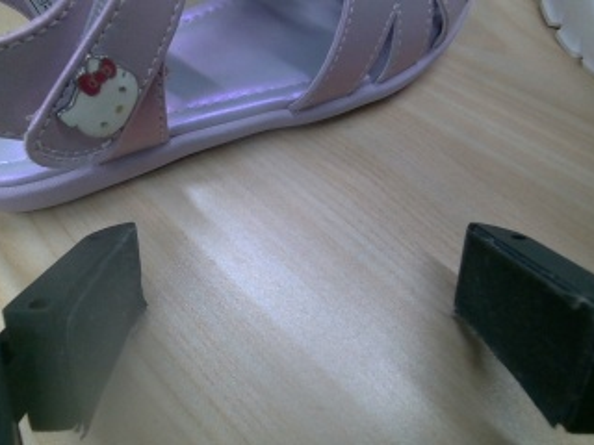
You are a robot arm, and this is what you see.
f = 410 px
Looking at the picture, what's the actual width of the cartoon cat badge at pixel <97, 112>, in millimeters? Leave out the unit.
12

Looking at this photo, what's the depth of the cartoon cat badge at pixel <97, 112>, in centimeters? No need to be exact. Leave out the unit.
8

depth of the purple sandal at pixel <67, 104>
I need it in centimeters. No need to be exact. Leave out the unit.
8

